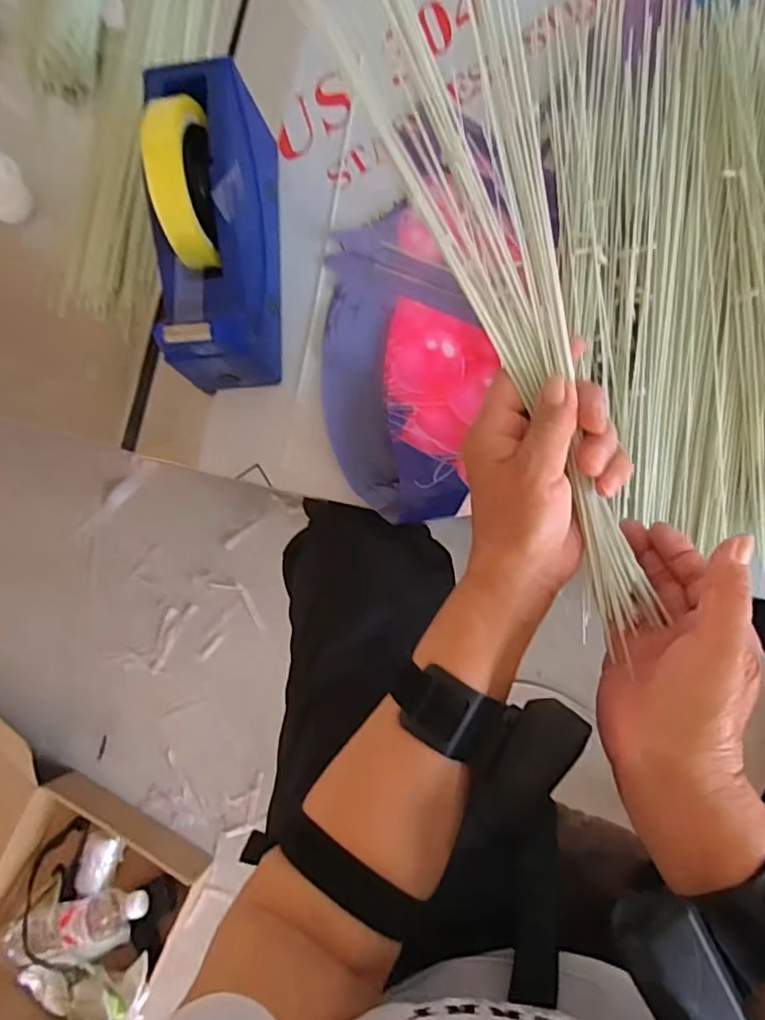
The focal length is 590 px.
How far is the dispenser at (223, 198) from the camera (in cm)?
41.8
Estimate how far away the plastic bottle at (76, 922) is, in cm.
86.7
